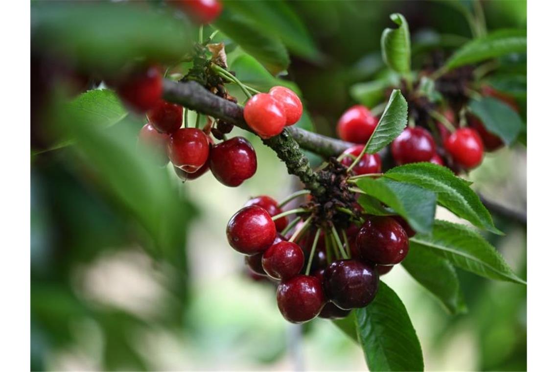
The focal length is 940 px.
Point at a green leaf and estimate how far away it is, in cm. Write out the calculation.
Location: (446, 191)
Opposite edges: (402, 165), (500, 233)
Apparent span = sqrt((500 - 402)^2 + (233 - 165)^2) = 119 px
True span ≈ 4.9 cm
Depth = focal length * true span / apparent span = 940 * 4.9 / 119 = 38.7 cm
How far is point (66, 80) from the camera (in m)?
0.315
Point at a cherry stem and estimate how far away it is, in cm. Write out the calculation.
Location: (312, 251)
Opposite edges: (306, 274), (319, 228)
Apparent span = sqrt((319 - 306)^2 + (274 - 228)^2) = 48 px
True span ≈ 2.2 cm
Depth = focal length * true span / apparent span = 940 * 2.2 / 48 = 43.1 cm
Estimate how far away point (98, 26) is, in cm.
26.8
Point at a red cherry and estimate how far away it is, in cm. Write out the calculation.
Location: (382, 241)
Opposite edges: (358, 232), (408, 251)
Apparent span = sqrt((408 - 358)^2 + (251 - 232)^2) = 53 px
True span ≈ 2.3 cm
Depth = focal length * true span / apparent span = 940 * 2.3 / 53 = 40.8 cm
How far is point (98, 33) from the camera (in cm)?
26.6
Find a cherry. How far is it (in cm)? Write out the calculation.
Location: (350, 284)
Opposite edges: (323, 279), (377, 288)
Apparent span = sqrt((377 - 323)^2 + (288 - 279)^2) = 55 px
True span ≈ 2.3 cm
Depth = focal length * true span / apparent span = 940 * 2.3 / 55 = 39.3 cm
